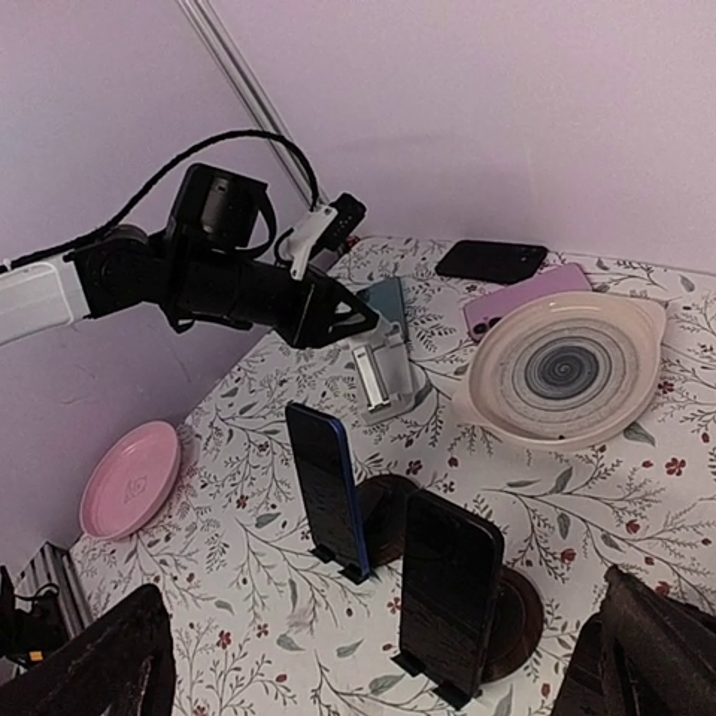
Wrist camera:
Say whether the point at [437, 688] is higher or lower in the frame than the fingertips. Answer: Lower.
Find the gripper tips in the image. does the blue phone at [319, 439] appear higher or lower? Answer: Higher.
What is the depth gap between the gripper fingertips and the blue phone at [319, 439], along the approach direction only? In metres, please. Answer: Roughly 0.245 metres.
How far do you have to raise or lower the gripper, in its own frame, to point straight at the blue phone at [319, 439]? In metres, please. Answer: Down: 0.125 metres.
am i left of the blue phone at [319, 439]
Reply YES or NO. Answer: NO.
